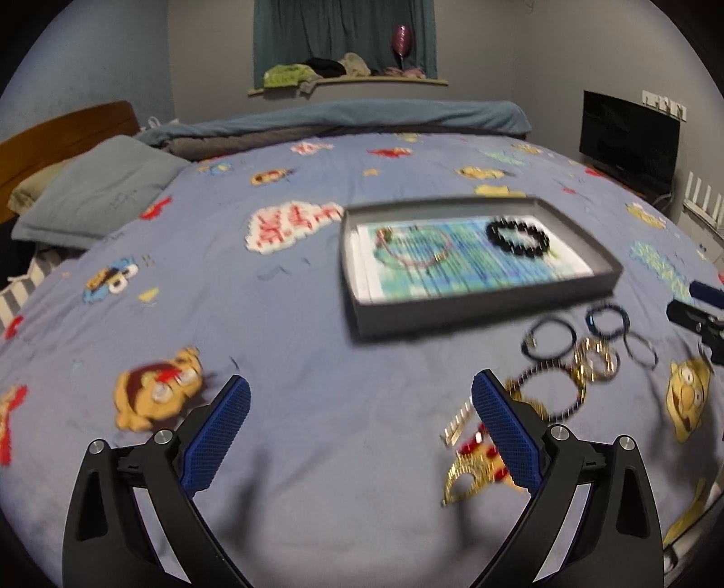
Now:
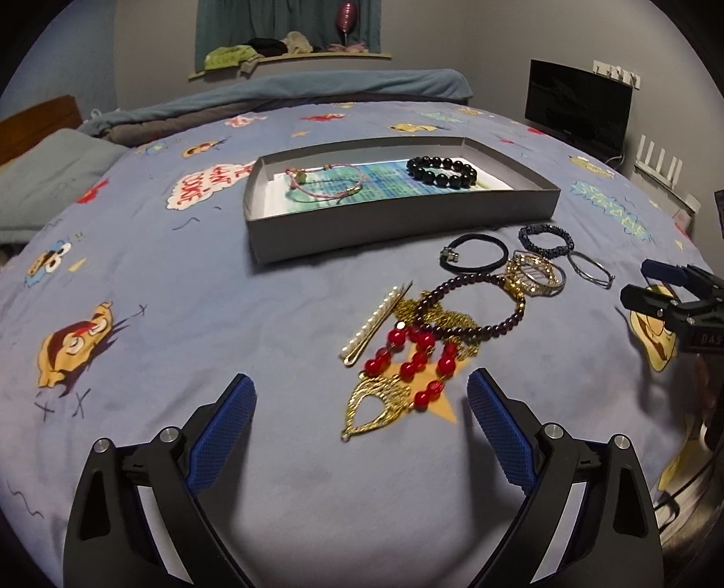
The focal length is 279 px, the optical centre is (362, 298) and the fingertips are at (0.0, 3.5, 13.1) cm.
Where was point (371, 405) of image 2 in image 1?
[465, 480]
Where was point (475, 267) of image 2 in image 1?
[549, 355]
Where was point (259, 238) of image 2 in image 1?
[365, 315]
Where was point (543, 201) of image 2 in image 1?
[608, 279]
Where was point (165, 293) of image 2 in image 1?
[263, 353]
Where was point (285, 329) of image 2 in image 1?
[393, 408]
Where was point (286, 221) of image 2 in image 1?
[395, 306]
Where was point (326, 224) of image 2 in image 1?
[430, 310]
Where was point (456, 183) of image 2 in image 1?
[532, 253]
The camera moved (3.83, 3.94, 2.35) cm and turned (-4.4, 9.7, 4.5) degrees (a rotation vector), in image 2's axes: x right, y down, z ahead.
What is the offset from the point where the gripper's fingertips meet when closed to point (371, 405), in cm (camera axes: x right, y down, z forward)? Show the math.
In image 1: (465, 480)
Lens distortion: too large to triangulate
Estimated depth: about 11.7 cm
Right of the camera: about 0.4 cm
Down from the camera: about 4.7 cm
From the fingertips = (right, down, depth) - fingertips = (0.4, 4.7, 11.7) - (0.0, 3.5, 13.1) = (0.4, 1.2, -1.4) cm
Between the fingers? yes
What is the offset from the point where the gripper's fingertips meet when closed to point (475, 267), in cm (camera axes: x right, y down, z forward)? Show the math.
In image 1: (549, 355)
Lens distortion: too large to triangulate
Estimated depth: about 17.9 cm
Right of the camera: about 7.8 cm
Down from the camera: about -2.1 cm
From the fingertips = (right, down, depth) - fingertips = (7.8, -2.1, 17.9) - (0.0, 3.5, 13.1) = (7.8, -5.6, 4.8) cm
Between the fingers? no
